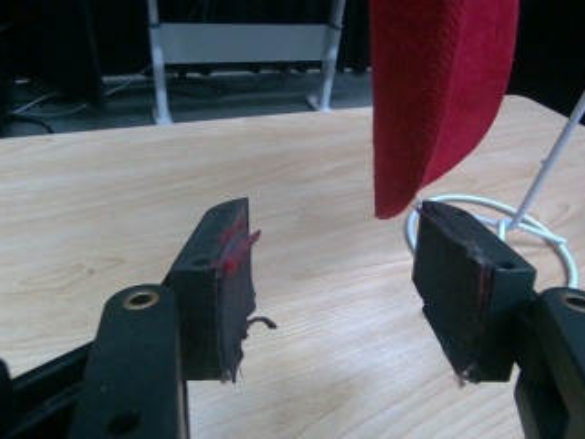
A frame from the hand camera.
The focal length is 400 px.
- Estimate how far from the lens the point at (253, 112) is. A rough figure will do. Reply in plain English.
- From the lens, the point at (253, 112) is about 181 centimetres away.
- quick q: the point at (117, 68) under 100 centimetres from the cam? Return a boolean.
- False
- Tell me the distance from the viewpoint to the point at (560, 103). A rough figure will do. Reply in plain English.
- The distance between the lens and the point at (560, 103) is 144 centimetres.
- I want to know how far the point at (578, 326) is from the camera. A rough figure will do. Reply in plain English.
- Seen from the camera, the point at (578, 326) lies at a depth of 6 centimetres.
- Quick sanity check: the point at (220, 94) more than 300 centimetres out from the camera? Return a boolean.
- False
